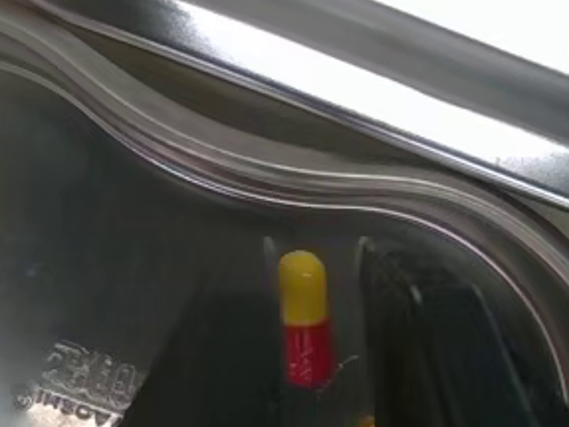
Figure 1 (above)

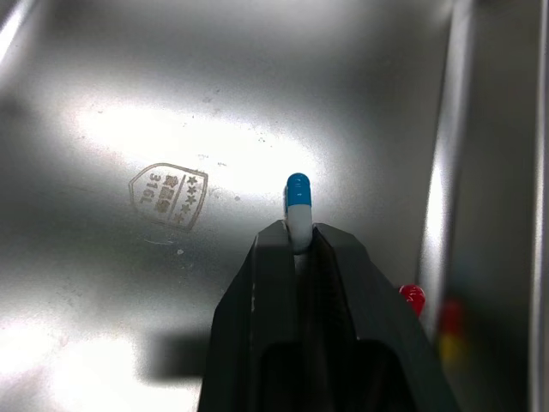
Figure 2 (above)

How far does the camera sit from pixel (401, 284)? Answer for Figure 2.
The depth is 10.5 cm.
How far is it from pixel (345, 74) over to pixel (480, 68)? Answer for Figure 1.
Best guess: 3.1 cm.
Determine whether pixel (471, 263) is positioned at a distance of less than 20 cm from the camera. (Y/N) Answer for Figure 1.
Y
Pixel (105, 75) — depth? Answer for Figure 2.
11.5 cm.
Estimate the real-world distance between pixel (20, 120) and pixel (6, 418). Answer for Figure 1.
Just about 5.6 cm.
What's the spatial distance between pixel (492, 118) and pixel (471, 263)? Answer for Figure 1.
Best guess: 2.6 cm.
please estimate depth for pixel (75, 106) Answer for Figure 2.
The camera is 11.1 cm from pixel (75, 106).
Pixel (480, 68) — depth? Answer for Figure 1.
Pixel (480, 68) sits about 14.5 cm away.
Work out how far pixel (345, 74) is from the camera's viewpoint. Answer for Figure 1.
Roughly 12.9 cm.
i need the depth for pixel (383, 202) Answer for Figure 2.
Pixel (383, 202) sits about 11.3 cm away.
